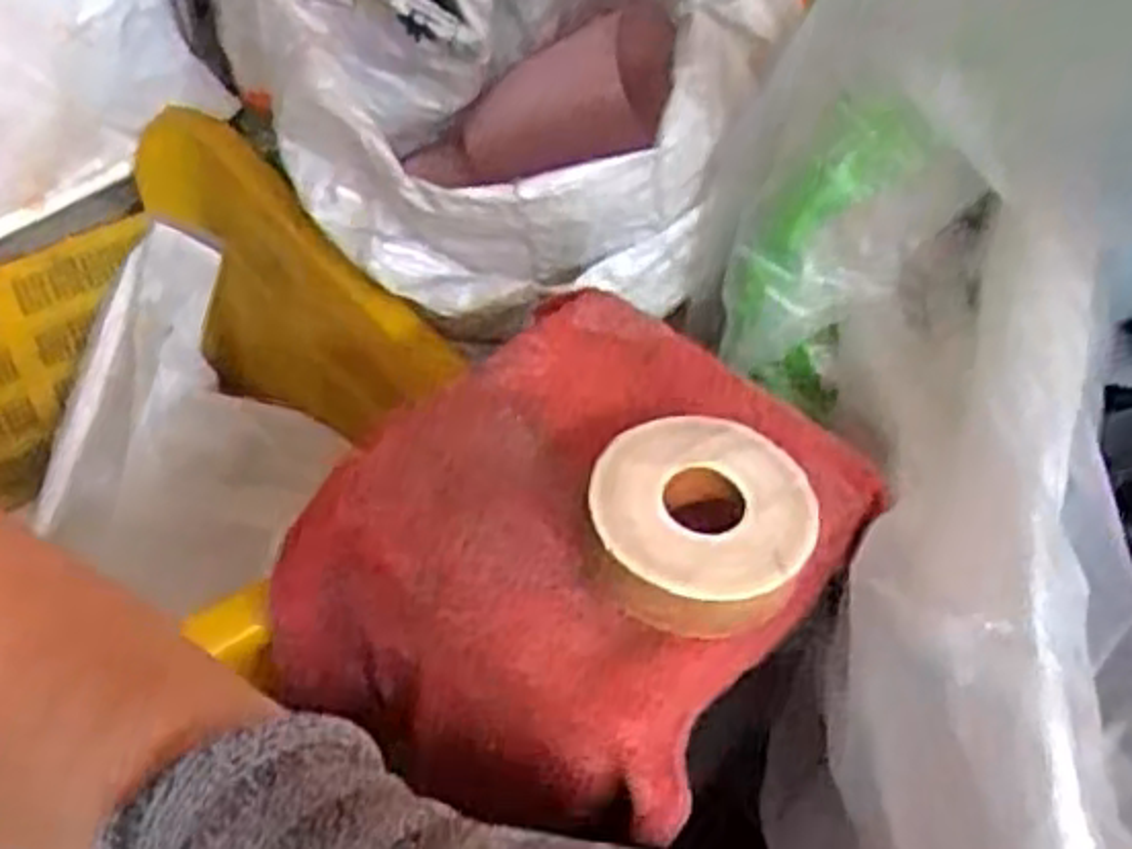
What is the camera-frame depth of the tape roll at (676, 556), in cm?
53.4
